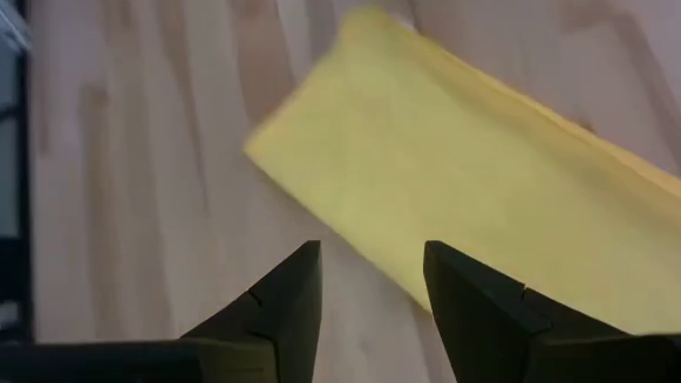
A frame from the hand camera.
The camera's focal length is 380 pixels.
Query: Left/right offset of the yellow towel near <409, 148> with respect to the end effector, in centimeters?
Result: Something like 3.2cm right.
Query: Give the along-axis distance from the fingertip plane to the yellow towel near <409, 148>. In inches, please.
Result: 6.0in in the pointing direction.
